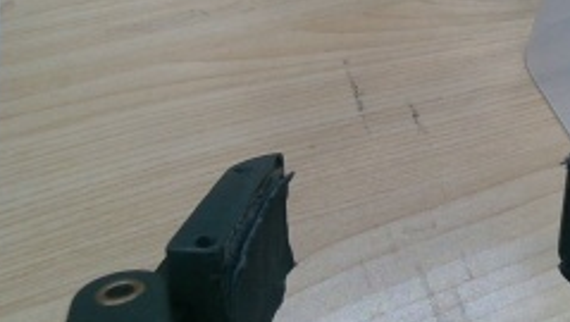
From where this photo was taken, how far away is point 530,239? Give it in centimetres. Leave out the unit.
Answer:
17.8
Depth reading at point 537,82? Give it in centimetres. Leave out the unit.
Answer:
21.1
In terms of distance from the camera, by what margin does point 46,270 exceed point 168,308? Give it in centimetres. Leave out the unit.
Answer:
13.5
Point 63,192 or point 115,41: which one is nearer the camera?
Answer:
point 63,192
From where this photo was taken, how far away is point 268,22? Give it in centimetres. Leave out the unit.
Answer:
25.2
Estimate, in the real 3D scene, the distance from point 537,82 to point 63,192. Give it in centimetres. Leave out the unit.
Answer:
20.1
